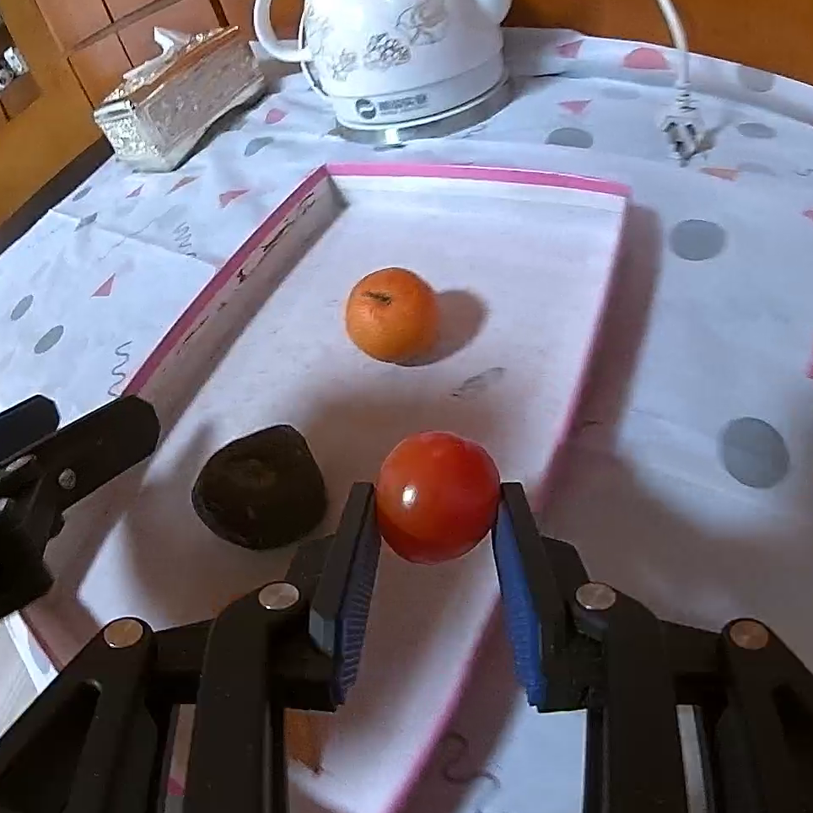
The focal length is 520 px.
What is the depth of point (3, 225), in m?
0.580
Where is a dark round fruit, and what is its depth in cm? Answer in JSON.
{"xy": [261, 487], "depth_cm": 17.0}
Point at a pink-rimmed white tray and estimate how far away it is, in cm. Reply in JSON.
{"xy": [481, 175], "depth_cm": 26.8}
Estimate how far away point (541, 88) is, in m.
0.385
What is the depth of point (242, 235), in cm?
33.4
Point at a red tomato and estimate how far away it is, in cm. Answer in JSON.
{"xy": [438, 498], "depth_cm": 10.8}
